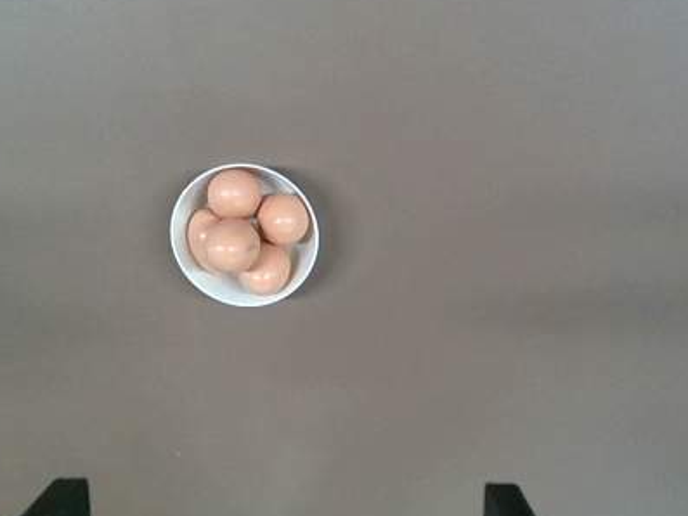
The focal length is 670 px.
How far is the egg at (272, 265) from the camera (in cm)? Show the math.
True size ≈ 4.3 cm
Edge pixels: (252, 292), (285, 249)
Apparent size = √((285 − 252)² + (292 − 249)²) = 54 px
Depth = focal length × true size ÷ apparent size = 670 × 4.3 ÷ 54 = 53.4 cm
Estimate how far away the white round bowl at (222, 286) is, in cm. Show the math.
True size ≈ 12.0 cm
Edge pixels: (170, 235), (318, 235)
Apparent size = 318 − 170 = 148 px
Depth = focal length × true size ÷ apparent size = 670 × 12.0 ÷ 148 = 54.3 cm
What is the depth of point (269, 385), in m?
0.627
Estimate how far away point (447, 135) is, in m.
0.550
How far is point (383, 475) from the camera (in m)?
0.653
